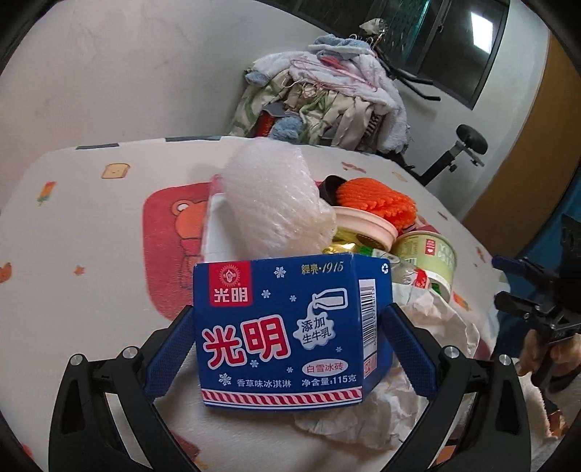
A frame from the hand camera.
- Which object lies further away from the lens, pixel column 313, row 268 or pixel column 187, row 149? Answer in a sentence.
- I think pixel column 187, row 149.
- Which object lies further away from the lens, pixel column 476, row 269 or the blue ice-cream carton at pixel column 290, row 326? Answer in a sentence.
- I think pixel column 476, row 269.
- Which object lies further away from the lens, pixel column 195, row 339 or pixel column 464, row 208? Answer in a sentence.
- I think pixel column 464, row 208.
- Which object lies further away from the lens, pixel column 385, row 98 or pixel column 261, row 336? Answer in a sentence.
- I think pixel column 385, row 98.
